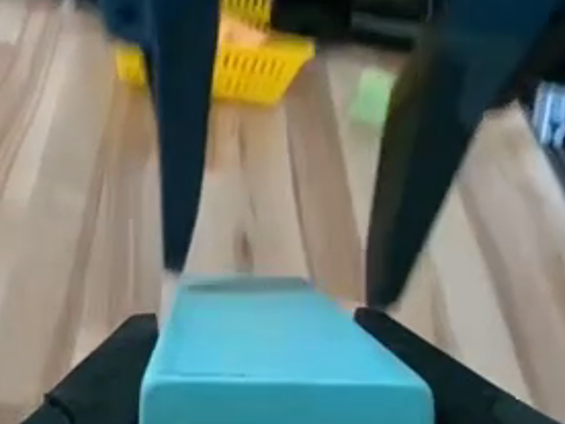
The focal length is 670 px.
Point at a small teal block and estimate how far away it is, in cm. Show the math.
Location: (285, 412)
Endpoints: (142, 400), (430, 400)
Apparent size = 430 - 142 = 288 px
Physical size: about 3.0 cm
Distance = focal length * physical size / apparent size = 670 * 3.0 / 288 = 7.0 cm
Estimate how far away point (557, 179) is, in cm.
53.7
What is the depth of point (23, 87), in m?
0.49
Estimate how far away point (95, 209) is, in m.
0.42
